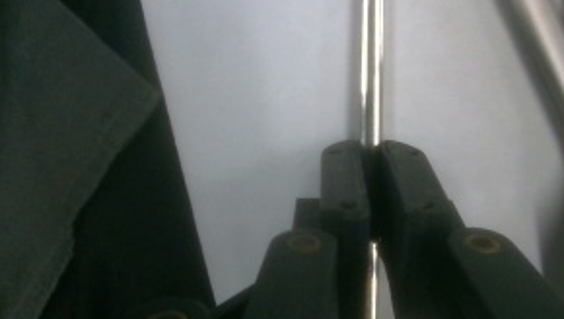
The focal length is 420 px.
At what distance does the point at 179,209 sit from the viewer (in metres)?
0.17

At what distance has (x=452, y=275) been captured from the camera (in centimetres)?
6.6

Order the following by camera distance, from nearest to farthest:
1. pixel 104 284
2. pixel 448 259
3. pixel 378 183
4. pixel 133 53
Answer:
pixel 448 259 < pixel 378 183 < pixel 133 53 < pixel 104 284

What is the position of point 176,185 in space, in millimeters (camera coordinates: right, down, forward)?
(-38, 10, 161)

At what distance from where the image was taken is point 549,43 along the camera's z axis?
98mm

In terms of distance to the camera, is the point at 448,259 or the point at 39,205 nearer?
the point at 448,259

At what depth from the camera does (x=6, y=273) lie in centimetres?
18.6

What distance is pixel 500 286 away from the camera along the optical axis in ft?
0.19

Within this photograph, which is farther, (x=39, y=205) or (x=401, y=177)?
(x=39, y=205)

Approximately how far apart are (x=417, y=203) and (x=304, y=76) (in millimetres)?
48

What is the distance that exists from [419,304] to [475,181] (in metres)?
0.05

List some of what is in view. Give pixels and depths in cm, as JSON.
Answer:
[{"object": "slim steel rod", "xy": [370, 30], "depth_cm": 10.4}]

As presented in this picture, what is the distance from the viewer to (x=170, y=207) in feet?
0.54

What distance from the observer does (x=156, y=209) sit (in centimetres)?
16.6

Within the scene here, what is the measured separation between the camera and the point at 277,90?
10.8 centimetres

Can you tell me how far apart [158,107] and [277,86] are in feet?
0.20

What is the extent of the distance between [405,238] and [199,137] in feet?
0.20

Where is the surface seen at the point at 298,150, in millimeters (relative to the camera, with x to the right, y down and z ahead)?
(5, -2, 110)
